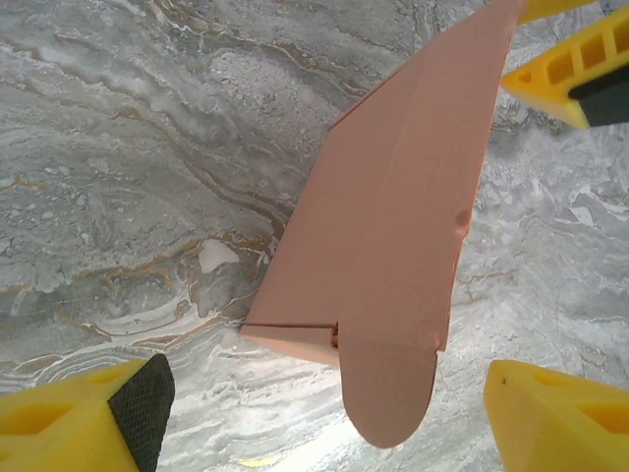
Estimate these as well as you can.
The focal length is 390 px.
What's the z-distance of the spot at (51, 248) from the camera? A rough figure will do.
18 cm
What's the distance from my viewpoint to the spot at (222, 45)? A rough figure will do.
24 cm
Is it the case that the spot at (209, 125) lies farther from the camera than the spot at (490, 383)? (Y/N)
Y
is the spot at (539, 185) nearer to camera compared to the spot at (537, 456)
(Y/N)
N
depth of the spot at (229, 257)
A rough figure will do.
22 cm
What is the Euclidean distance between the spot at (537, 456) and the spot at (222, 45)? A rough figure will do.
26 cm
